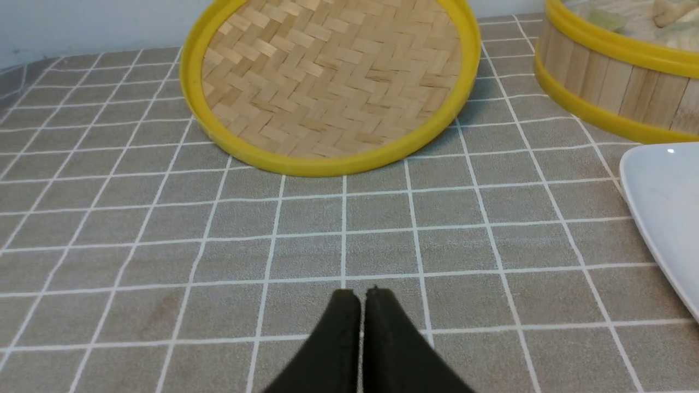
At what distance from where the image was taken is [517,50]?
509mm

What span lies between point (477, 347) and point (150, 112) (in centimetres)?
38.0

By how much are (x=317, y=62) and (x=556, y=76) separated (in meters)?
0.214

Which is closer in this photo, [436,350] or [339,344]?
[339,344]

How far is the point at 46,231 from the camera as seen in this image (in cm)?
36.3

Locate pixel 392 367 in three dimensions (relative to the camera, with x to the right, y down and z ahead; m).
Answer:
(0.007, 0.027, 0.081)

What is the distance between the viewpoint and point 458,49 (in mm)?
435

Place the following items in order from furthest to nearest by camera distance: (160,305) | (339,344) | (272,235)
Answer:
(272,235) → (160,305) → (339,344)

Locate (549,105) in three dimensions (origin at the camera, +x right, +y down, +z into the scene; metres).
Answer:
(0.172, -0.085, 0.429)

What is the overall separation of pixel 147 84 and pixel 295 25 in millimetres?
174

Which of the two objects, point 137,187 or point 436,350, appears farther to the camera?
point 137,187

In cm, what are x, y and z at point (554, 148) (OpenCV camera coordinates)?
(15.8, -4.2, 38.4)

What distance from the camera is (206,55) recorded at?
1.544 ft

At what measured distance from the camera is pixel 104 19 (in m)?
0.598

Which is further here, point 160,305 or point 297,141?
point 297,141

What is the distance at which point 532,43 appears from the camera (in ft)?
1.696

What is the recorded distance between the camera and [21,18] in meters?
0.598

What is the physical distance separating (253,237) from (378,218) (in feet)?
0.286

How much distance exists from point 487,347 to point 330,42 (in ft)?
1.080

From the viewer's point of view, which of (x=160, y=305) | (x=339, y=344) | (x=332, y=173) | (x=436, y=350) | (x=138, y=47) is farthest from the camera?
(x=138, y=47)

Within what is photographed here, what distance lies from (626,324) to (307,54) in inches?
13.71

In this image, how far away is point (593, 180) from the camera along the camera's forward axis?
0.353m

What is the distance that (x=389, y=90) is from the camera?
1.426 ft
